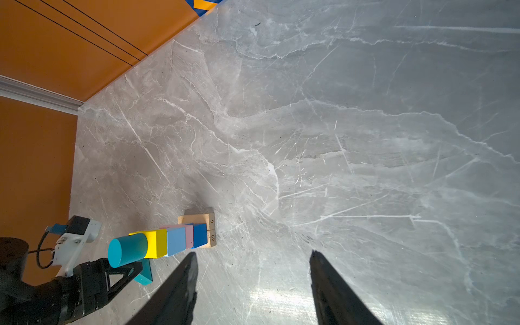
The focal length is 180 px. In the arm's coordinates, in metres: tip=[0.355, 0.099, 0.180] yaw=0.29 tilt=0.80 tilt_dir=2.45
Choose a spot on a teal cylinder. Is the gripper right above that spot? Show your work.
Teal cylinder: at (127, 247)
Spot straight below the gripper: (314, 219)
Gap right in the image ≈ -0.185 m
Gap up in the image ≈ -0.026 m
Image right, in the arm's axes = (cos(yaw), sin(yaw)) = (cos(0.29), sin(0.29)) = (0.958, 0.286)
Image up, in the arm's axes = (-sin(yaw), cos(yaw)) = (-0.286, 0.958)
Move = gap right × image right + gap up × image up = -0.185 × (0.958, 0.286) + (-0.026) × (-0.286, 0.958) = (-0.170, -0.078) m
New position = tip + move = (0.355, 0.099) + (-0.170, -0.078) = (0.185, 0.021) m
Length of the move = √((-0.170)² + (-0.078)²) = 0.187 m
Lined up (within 0.02 m)? 0.187 ≥ 0.02, so no
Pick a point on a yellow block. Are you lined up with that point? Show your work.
Yellow block: at (156, 236)
Spot straight below the gripper: (314, 219)
Gap right in the image ≈ -0.170 m
Gap up in the image ≈ -0.017 m
Image right, in the arm's axes = (cos(yaw), sin(yaw)) = (cos(0.29), sin(0.29)) = (0.958, 0.286)
Image up, in the arm's axes = (-sin(yaw), cos(yaw)) = (-0.286, 0.958)
Move = gap right × image right + gap up × image up = -0.170 × (0.958, 0.286) + (-0.017) × (-0.286, 0.958) = (-0.158, -0.065) m
New position = tip + move = (0.355, 0.099) + (-0.158, -0.065) = (0.197, 0.034) m
Length of the move = √((-0.158)² + (-0.065)²) = 0.171 m
Lined up (within 0.02 m)? 0.171 ≥ 0.02, so no
